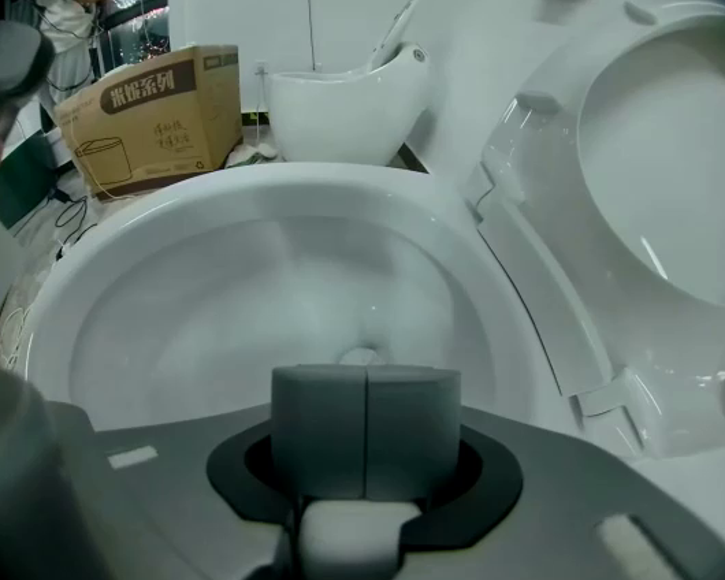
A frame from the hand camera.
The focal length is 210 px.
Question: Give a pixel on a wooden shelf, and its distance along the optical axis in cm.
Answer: not visible

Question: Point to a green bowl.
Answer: green bowl not visible

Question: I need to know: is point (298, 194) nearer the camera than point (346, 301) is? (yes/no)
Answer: yes

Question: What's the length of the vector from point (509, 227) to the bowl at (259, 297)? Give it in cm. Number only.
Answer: 27.2

